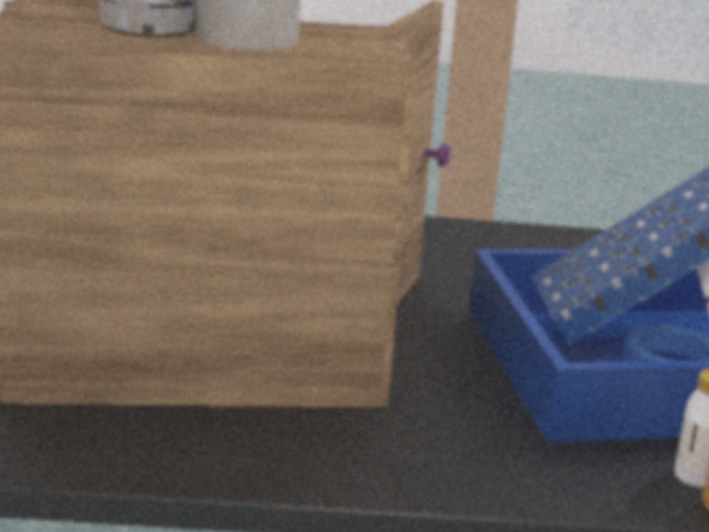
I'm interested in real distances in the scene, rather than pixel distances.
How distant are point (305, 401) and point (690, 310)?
52.5 centimetres

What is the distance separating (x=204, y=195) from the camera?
1.15 m

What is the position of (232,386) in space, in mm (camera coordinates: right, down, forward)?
(-113, 112, 1218)

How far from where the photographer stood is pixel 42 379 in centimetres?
119.9

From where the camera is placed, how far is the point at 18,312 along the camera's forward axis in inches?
46.15

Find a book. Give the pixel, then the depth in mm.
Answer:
(651,249), 1278 mm

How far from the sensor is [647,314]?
1487 millimetres

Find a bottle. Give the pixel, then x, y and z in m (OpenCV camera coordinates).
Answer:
[701,427], at (0.304, 0.141, 1.117)

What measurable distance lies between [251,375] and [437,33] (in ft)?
1.49

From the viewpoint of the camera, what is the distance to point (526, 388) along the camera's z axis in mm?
1261

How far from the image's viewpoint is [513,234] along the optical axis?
1.72 meters

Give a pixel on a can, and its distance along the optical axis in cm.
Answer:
(148, 9), 113.9 cm

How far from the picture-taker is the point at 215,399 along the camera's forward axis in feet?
4.01

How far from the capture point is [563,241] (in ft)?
5.60

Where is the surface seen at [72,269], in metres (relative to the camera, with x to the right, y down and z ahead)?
(-0.248, 0.003, 1.161)
